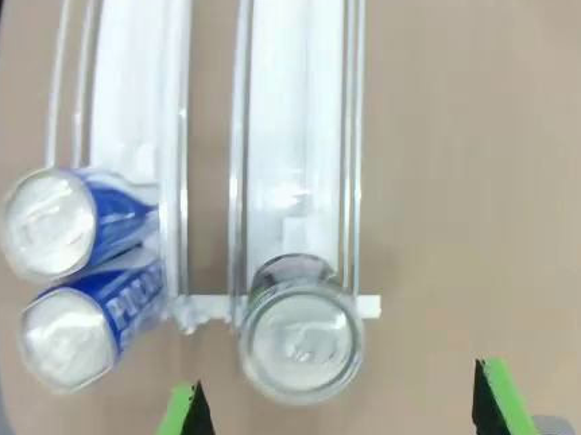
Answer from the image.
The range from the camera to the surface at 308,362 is 0.205 meters.
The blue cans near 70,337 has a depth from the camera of 0.210 meters.
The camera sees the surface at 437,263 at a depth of 0.356 meters.
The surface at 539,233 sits 0.357 meters from the camera.
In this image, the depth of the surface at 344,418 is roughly 0.363 meters.
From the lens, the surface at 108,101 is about 0.337 meters away.
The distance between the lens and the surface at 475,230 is 0.356 meters.
